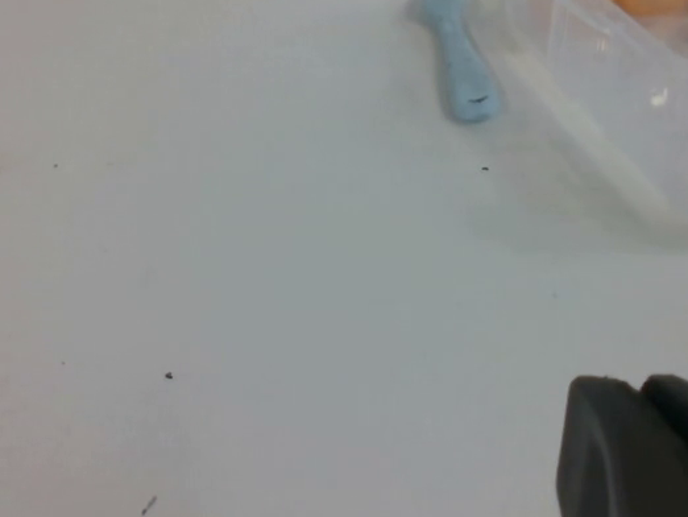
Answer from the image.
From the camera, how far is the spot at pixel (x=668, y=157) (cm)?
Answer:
About 40.3 cm from the camera.
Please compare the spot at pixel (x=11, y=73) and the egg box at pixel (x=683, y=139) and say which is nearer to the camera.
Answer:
The egg box at pixel (x=683, y=139) is the nearer one.
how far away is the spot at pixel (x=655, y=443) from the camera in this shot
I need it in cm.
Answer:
Around 9.5 cm.
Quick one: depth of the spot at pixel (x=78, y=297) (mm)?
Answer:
Approximately 357 mm.
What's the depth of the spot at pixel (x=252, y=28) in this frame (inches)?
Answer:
Depth: 21.1 in.
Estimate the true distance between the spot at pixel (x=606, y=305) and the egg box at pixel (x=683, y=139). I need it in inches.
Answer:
approx 3.8 in
